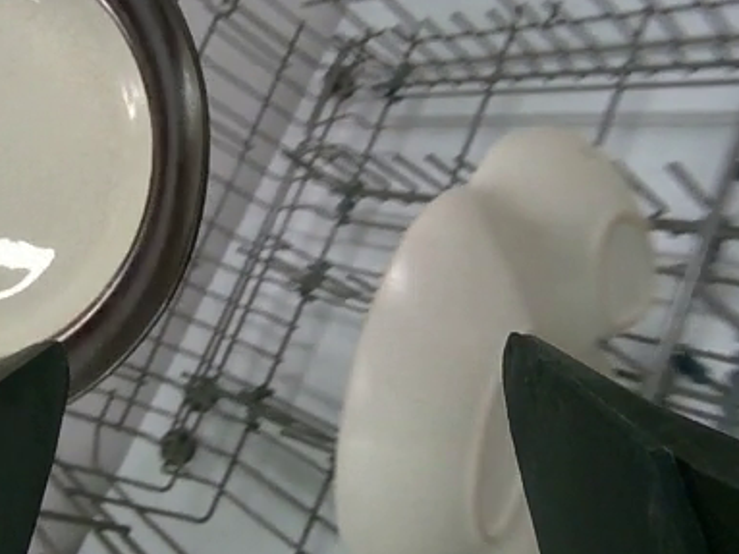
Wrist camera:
<question>How far from the camera would you say the point at (x=394, y=352) is?
a: 1.120 metres
b: 0.672 metres
c: 0.242 metres
d: 0.403 metres</question>
<answer>c: 0.242 metres</answer>
<question>Which has more distance from the camera: the point at (x=730, y=404) or the point at (x=406, y=495)?
a: the point at (x=406, y=495)
b: the point at (x=730, y=404)</question>
<answer>b: the point at (x=730, y=404)</answer>
<question>What's the depth of the point at (x=415, y=62) in this frame?
a: 1.172 metres
b: 2.100 metres
c: 3.763 metres
d: 0.654 metres</question>
<answer>d: 0.654 metres</answer>
<question>Can you tell if the point at (x=684, y=516) is more than 0.2 metres away from the camera?
a: Yes
b: No</question>
<answer>b: No</answer>
<question>Estimate the camera's range to the point at (x=541, y=20).
a: 0.593 metres
b: 0.332 metres</question>
<answer>a: 0.593 metres</answer>
<question>depth of the point at (x=400, y=55)
a: 0.109 metres
b: 0.369 metres
c: 0.679 metres
d: 0.200 metres</question>
<answer>c: 0.679 metres</answer>
